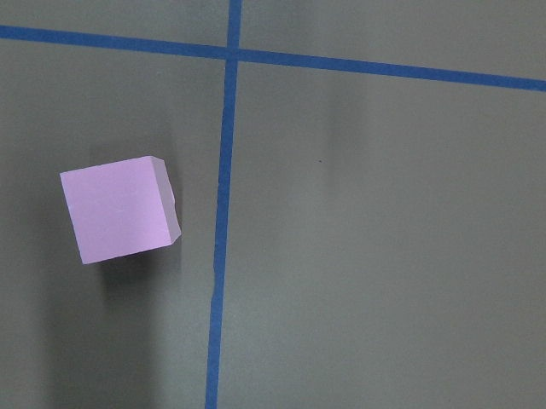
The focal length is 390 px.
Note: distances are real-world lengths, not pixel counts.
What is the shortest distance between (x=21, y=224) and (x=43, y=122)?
0.084m

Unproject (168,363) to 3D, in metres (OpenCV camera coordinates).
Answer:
(-0.090, 0.137, 0.336)

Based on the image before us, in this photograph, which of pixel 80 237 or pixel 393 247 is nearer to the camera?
pixel 80 237

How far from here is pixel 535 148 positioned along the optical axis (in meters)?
0.369

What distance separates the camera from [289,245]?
13.56 inches

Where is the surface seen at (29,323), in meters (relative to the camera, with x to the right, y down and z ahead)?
(-0.199, 0.099, 0.321)

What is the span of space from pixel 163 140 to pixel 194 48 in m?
0.080

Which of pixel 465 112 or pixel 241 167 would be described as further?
pixel 465 112

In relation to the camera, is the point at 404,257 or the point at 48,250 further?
the point at 404,257

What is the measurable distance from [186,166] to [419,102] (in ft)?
0.699

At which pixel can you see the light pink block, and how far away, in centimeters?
(119,210), 26.4 centimeters

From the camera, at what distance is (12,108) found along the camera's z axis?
1.020 ft

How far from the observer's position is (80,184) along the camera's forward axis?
0.260 m

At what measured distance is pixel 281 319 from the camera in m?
0.347

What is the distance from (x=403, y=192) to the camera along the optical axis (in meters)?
0.355

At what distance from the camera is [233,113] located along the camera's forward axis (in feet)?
1.091

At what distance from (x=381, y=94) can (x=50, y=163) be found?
28.4 centimetres

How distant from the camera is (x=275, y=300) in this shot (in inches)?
13.59
